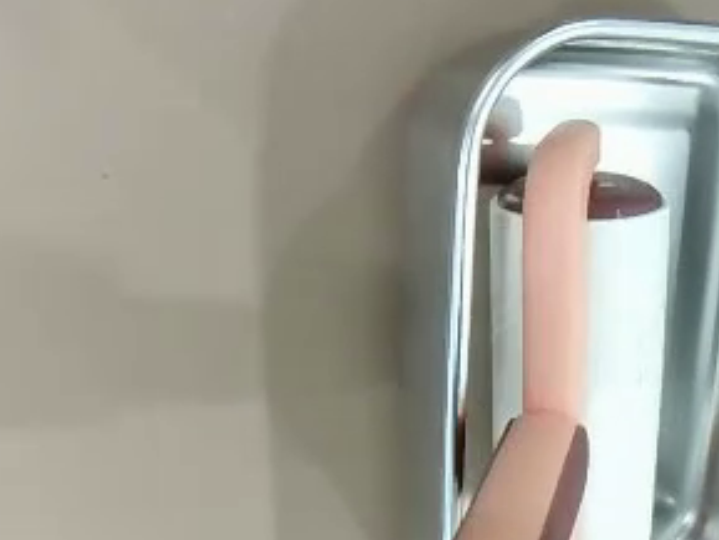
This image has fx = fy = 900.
From the viewpoint of this photo, the surface at column 289, row 401 is 23.3 cm away.
From the viewpoint of this photo, the surface at column 242, row 135 is 21.2 cm away.
From the viewpoint of this photo, the surface at column 615, row 324 is 19.8 cm away.
From the viewpoint of this photo, the surface at column 133, row 33 is 19.8 cm away.
From the viewpoint of this photo, the surface at column 675, row 342 is 26.9 cm away.
From the viewpoint of this photo, the surface at column 533, row 416 is 18.3 cm away.
The distance from the camera to the surface at column 180, row 424 is 22.5 cm.
A string stretched from the surface at column 242, row 135 to the surface at column 180, row 424 would measure 7.4 cm.
